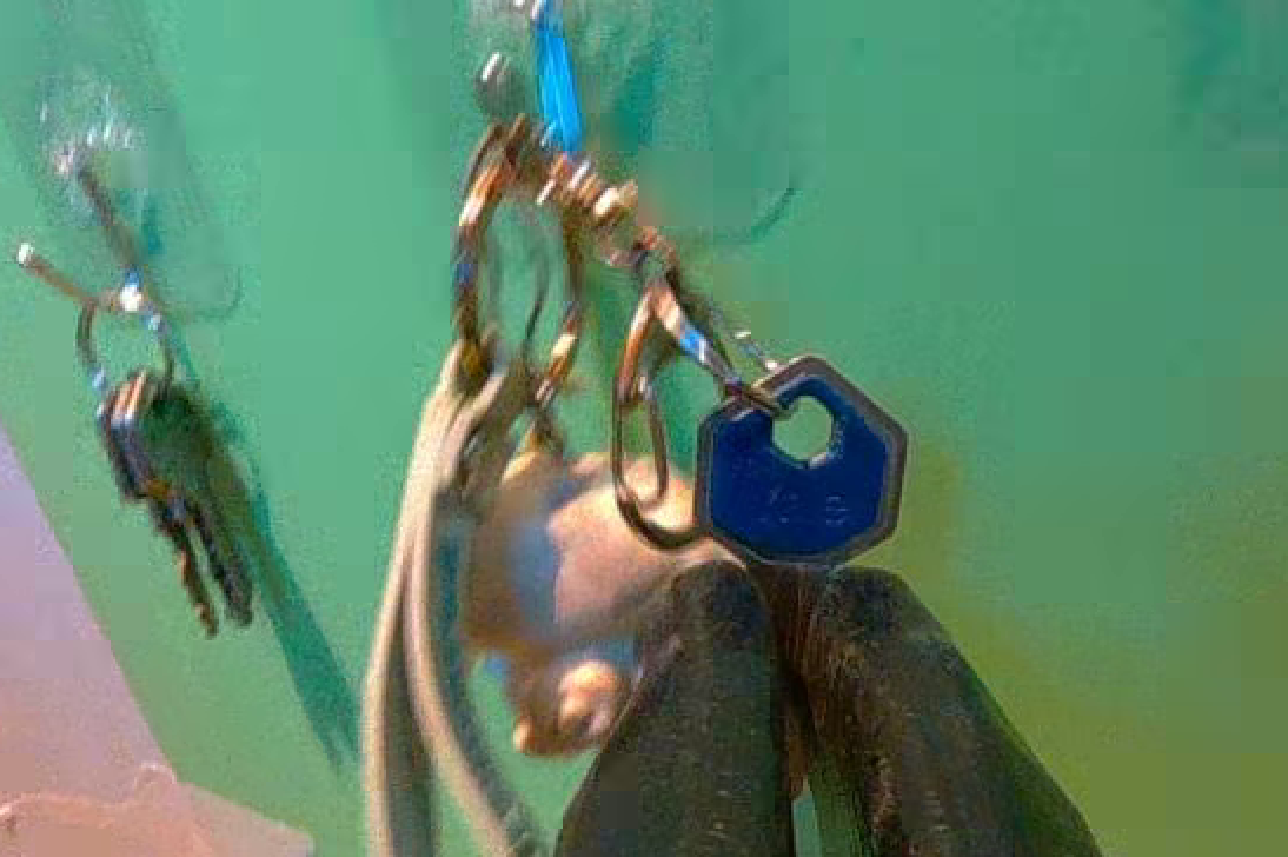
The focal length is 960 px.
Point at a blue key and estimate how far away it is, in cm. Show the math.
Location: (778, 507)
Edge pixels: (701, 452), (903, 467)
Apparent span = sqrt((903 - 701)^2 + (467 - 452)^2) = 203 px
True span ≈ 2.0 cm
Depth = focal length * true span / apparent span = 960 * 2.0 / 203 = 9.5 cm
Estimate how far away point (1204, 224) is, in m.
0.087
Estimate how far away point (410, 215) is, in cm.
13.1
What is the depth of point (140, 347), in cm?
18.9
